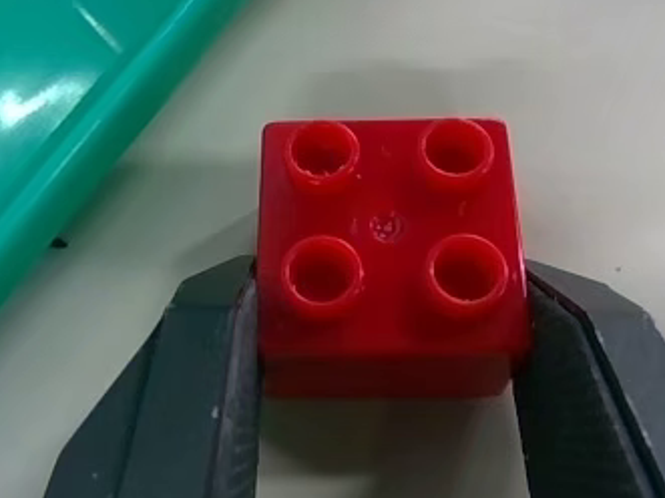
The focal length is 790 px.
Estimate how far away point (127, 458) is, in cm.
6.2
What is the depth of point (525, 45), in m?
0.126
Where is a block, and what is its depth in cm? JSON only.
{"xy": [390, 237], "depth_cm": 8.8}
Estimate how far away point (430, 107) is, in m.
0.122
